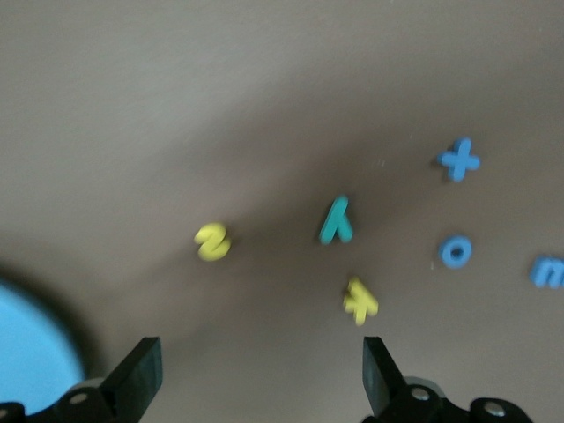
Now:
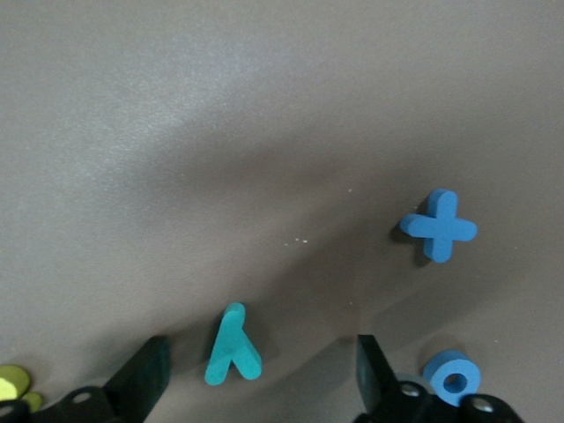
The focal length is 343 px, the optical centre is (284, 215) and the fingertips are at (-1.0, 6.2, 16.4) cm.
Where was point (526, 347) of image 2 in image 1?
[500, 235]
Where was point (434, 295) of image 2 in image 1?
[451, 201]
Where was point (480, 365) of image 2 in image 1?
[472, 242]
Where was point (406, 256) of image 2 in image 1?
[438, 176]
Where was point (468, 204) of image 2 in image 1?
[476, 147]
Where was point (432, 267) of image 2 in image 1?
[452, 184]
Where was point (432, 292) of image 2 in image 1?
[450, 199]
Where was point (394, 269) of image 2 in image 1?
[430, 183]
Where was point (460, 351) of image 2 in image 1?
[462, 234]
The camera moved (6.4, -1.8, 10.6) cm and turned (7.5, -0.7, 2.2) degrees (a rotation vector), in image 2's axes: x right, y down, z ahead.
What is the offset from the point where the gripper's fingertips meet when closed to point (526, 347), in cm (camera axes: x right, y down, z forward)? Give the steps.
Same point in image 1: (500, 235)
Lens distortion: small
Corrected for the turn = (500, 235) rotated by (-7.5, 0.7, -2.2) degrees = (511, 272)
Shift in y = 272 - 347 = -75 px
Pixels from centre = 272 - 215 = 57 px
Depth = (focal length * move down - pixels from centre * move ahead) / shift = (343 * (-1.8) - 57 * 10.6) / (-75) = (-617.4 - 604.2) / (-75) = -1221.6 / (-75) = 16.3 cm
Right of the camera ~ 11.6 cm
Down from the camera ~ 6.4 cm
Offset = (right, down, depth) - fingertips = (11.6, 6.4, 16.3) - (-1.0, 6.2, 16.4) = (12.6, 0.2, -0.1) cm
Between the fingers? no
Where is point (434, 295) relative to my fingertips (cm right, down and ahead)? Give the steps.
Same point in image 1: (451, 201)
Lens distortion: small
Corrected for the turn = (451, 201) rotated by (-7.5, 0.7, -2.2) degrees = (457, 239)
Shift in y = 239 - 295 = -56 px
Pixels from centre = 239 - 215 = 24 px
Depth = (focal length * move down - pixels from centre * move ahead) / shift = (343 * (-1.8) - 24 * 10.6) / (-56) = (-617.4 - 254.4) / (-56) = -871.8 / (-56) = 15.6 cm
Right of the camera = (x - centre x) * depth / focal length = (434 - 284) * 15.6 / 343 = 6.8 cm
Down from the camera = (y - centre y) * depth / focal length = (295 - 215) * 15.6 / 343 = 3.6 cm
Offset = (right, down, depth) - fingertips = (6.8, 3.6, 15.6) - (-1.0, 6.2, 16.4) = (7.8, -2.6, -0.8) cm
Between the fingers? no
